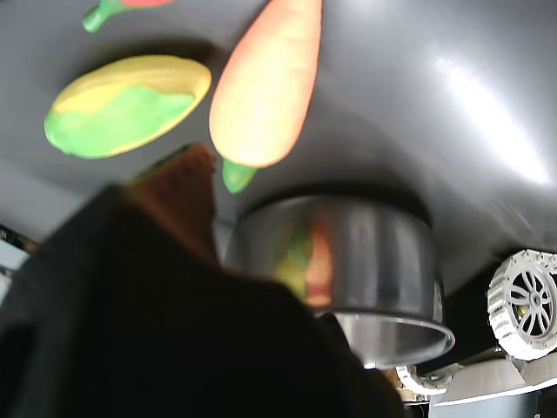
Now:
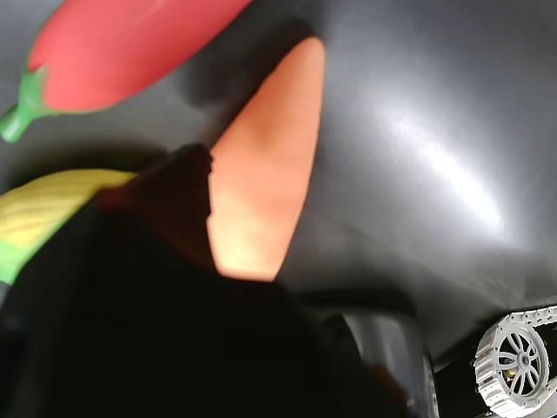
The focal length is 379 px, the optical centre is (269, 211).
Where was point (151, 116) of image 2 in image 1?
[200, 13]
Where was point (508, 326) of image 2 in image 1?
[523, 262]
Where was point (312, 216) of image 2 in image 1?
[328, 101]
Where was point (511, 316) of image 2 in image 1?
[526, 252]
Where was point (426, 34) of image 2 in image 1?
out of view
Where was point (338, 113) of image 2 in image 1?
[341, 14]
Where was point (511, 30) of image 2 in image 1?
out of view
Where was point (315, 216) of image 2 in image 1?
[330, 101]
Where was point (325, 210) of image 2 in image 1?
[338, 96]
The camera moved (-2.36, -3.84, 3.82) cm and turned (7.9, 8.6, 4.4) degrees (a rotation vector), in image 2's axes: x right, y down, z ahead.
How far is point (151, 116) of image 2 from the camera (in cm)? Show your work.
Same point in image 1: (200, 13)
Lens distortion: too large to triangulate
Depth by eye ≈ 13.7 cm
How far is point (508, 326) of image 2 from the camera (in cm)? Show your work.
Same point in image 1: (523, 262)
Lens distortion: too large to triangulate
Depth by eye ≈ 30.2 cm
